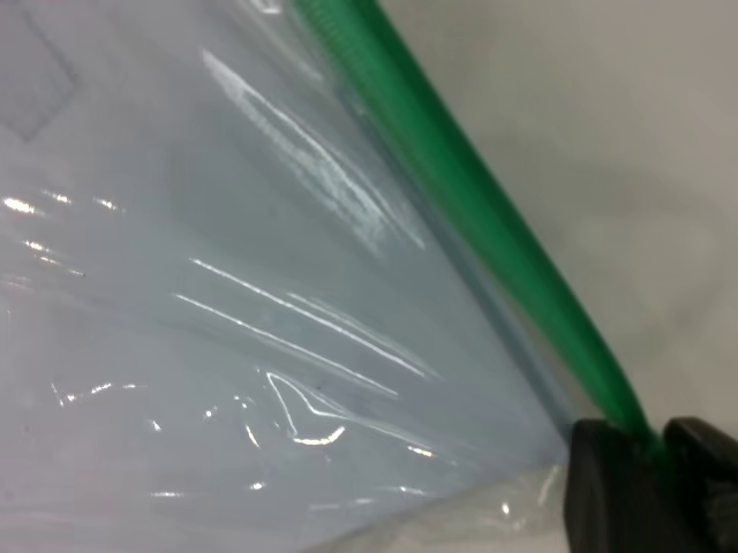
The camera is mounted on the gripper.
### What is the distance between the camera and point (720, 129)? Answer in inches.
6.5 inches.

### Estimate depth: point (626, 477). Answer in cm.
The camera is 10.3 centimetres from point (626, 477).

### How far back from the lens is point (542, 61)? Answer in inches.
The depth is 7.0 inches.

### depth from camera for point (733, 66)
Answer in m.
0.168 metres, roughly.

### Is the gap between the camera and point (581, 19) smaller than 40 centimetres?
Yes.

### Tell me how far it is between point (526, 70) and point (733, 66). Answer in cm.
Best guess: 4.8 centimetres.

